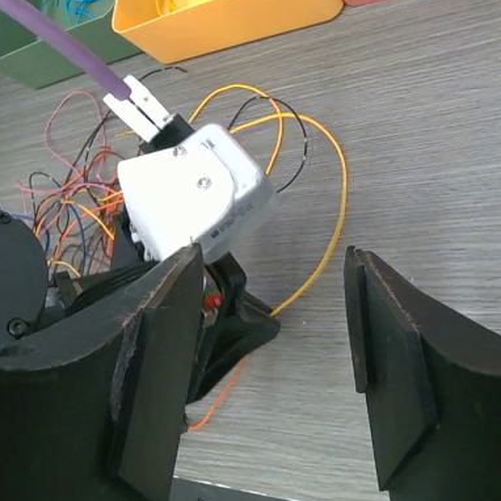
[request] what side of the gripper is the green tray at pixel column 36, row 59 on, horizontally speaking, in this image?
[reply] Left.
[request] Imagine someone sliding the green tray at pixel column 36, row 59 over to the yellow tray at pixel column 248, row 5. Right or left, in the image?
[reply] Right.
